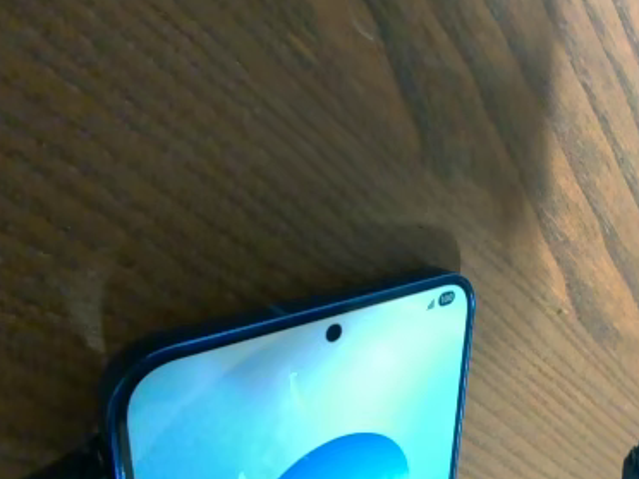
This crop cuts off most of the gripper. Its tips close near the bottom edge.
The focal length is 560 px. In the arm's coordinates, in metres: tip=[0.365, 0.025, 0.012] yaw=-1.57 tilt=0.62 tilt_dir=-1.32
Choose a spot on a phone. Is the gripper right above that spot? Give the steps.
Phone: at (287, 412)
Spot straight below the gripper: (338, 441)
Gap right in the image ≈ -0.010 m
Gap up in the image ≈ 0.010 m
Image right, in the arm's axes = (cos(yaw), sin(yaw)) = (cos(-1.57), sin(-1.57)) = (0.001, -1.000)
Image up, in the arm's axes = (-sin(yaw), cos(yaw)) = (1.000, 0.001)
Move = gap right × image right + gap up × image up = -0.010 × (0.001, -1.000) + 0.010 × (1.000, 0.001) = (0.010, 0.010) m
Goal = tip + move = (0.365, 0.025) + (0.010, 0.010) = (0.375, 0.035) m
Distance to move = √(0.010² + 0.010²) = 0.014 m
Lined up (within 0.02 m)? 0.014 < 0.02, so yes
